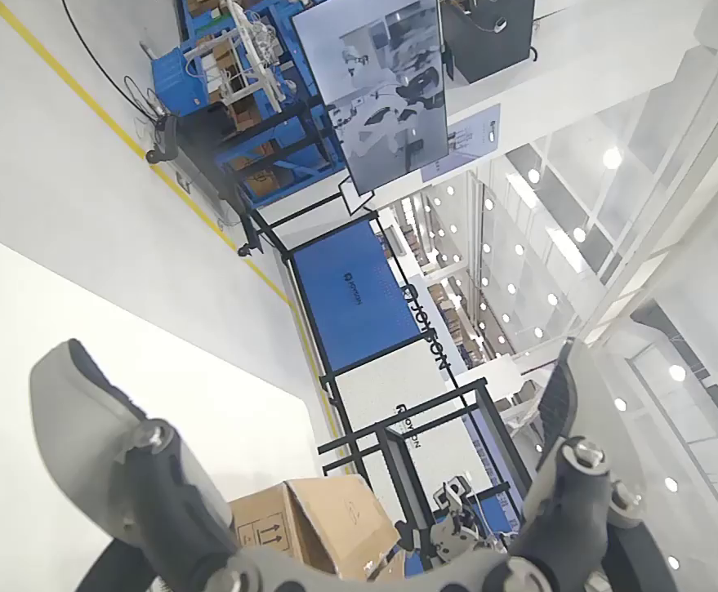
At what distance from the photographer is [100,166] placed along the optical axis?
177.8 centimetres

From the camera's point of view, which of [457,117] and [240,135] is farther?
[457,117]

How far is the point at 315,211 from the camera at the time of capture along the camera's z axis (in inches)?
157.61

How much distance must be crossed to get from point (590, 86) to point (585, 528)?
470.6cm

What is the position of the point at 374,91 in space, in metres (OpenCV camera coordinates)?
(0.100, -1.311, 2.587)

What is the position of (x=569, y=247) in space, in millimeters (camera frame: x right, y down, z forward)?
(2774, -651, 5060)

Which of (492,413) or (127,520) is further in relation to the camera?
(492,413)

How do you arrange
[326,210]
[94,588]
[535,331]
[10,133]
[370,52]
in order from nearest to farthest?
[94,588]
[10,133]
[370,52]
[326,210]
[535,331]

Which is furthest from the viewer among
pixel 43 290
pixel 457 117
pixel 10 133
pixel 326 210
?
pixel 326 210

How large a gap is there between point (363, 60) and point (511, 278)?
13.985 ft

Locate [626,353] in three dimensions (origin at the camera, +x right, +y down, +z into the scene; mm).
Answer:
(3612, 758, 5009)

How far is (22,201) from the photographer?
4.108 feet

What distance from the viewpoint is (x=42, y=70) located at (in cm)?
164.5

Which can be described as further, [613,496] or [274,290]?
[274,290]

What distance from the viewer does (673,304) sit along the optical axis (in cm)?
452.8

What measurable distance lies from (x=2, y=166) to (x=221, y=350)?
120.0 centimetres

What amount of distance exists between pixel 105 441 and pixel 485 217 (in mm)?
6053

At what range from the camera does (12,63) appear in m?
1.475

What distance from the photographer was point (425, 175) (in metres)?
4.005

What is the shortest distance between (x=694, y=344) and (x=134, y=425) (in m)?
5.874

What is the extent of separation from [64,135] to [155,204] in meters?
0.549

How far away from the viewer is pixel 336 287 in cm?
398.6

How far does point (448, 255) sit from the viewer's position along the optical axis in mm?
5738
